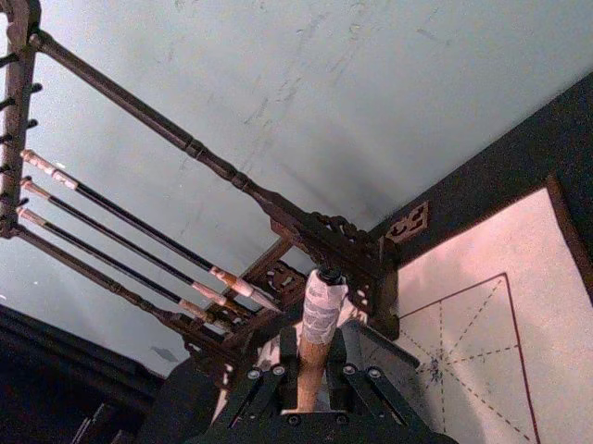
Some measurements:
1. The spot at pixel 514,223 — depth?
24.2 centimetres or so.
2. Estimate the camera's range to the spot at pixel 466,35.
27.3 centimetres from the camera.
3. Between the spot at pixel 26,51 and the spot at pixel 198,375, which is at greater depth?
The spot at pixel 198,375, it's more distant.
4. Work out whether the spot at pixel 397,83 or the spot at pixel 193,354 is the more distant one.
The spot at pixel 193,354 is the more distant one.
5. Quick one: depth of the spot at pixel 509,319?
Approximately 20.7 centimetres.
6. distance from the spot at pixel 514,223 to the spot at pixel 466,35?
About 14.7 centimetres, straight-line.
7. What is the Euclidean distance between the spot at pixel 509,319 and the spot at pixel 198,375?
Close to 62.1 centimetres.
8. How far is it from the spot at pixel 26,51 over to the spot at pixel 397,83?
The distance is about 27.9 centimetres.
